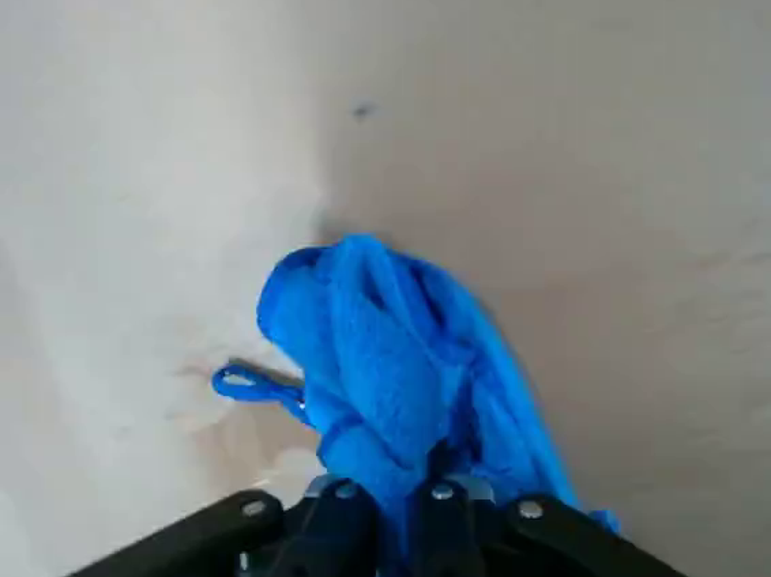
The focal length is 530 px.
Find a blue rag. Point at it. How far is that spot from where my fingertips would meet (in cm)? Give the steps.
Where the fingertips would meet: at (410, 449), depth ≈ 15.6 cm
Blue rag: at (413, 376), depth ≈ 12.6 cm
Forward = object depth - fingertip depth = 12.6 - 15.6 = -3.0 cm
Right of the fingertips ≈ 0.2 cm
Down from the fingertips ≈ -2.7 cm
Distance = √(forward² + right² + down²) = √((-3.0)² + 0.2² + (-2.7)²) = 4.0 cm
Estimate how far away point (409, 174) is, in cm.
14.1
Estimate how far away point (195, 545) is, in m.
0.092
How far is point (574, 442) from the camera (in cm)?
15.9
